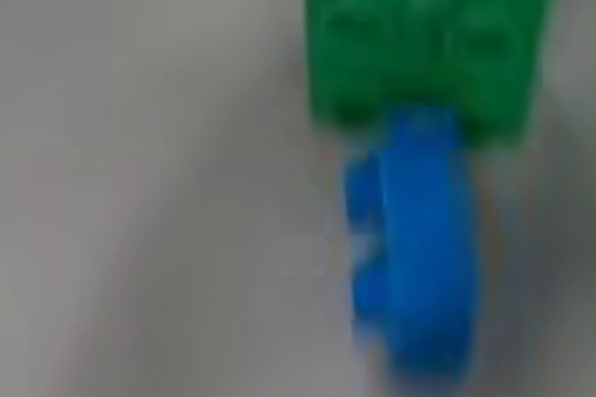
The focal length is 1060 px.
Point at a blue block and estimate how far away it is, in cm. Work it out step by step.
Position in the image: (408, 190)
Edges: (403, 110), (420, 373)
Size in pixels = √((420 - 403)² + (373 - 110)²) = 264 px
Physical size ≈ 3.7 cm
Distance = focal length × physical size / size in pixels = 1060 × 3.7 / 264 = 14.9 cm
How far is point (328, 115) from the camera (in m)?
0.166
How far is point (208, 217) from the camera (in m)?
0.163
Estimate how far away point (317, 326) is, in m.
0.151
